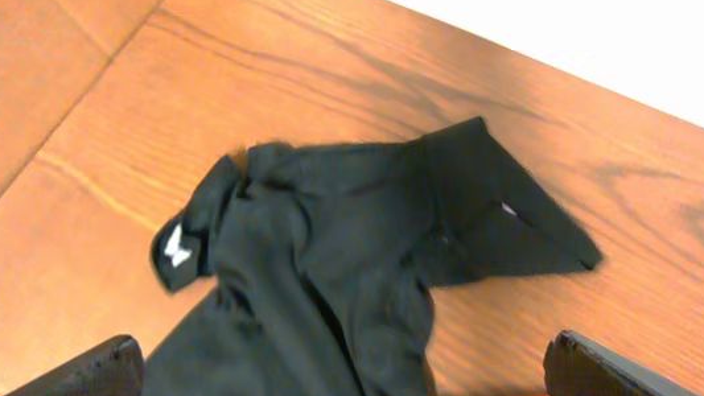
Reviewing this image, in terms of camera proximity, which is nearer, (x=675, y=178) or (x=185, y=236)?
(x=185, y=236)

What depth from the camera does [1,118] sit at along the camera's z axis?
39.3cm

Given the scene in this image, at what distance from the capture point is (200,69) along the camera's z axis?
471mm

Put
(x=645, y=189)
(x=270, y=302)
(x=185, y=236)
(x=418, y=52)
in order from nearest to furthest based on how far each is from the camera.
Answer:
(x=270, y=302)
(x=185, y=236)
(x=645, y=189)
(x=418, y=52)

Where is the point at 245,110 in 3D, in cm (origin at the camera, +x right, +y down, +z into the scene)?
(-11.3, -9.3, 45.2)

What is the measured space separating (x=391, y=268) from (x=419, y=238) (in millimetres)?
38

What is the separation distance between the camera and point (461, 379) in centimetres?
36.1

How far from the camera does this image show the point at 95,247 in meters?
0.405

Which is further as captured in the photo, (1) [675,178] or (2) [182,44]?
(2) [182,44]

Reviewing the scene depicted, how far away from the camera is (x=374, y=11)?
1.611 ft

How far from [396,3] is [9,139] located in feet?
1.401

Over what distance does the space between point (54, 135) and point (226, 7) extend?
23.6 cm

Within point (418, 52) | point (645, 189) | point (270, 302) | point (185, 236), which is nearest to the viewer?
point (270, 302)

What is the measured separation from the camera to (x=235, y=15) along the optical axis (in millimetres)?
495

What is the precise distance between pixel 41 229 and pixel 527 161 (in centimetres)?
48.3

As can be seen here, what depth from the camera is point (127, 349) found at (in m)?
0.088

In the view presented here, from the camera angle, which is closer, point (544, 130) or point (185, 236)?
point (185, 236)

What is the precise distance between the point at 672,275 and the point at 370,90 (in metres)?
0.333

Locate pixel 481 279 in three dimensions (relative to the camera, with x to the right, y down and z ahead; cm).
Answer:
(11.6, 7.3, 38.5)

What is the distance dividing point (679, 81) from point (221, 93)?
1.470ft

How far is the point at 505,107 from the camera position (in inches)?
17.54

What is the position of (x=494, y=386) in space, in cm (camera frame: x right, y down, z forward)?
(12.0, 15.8, 35.9)

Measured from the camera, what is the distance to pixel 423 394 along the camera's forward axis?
345mm
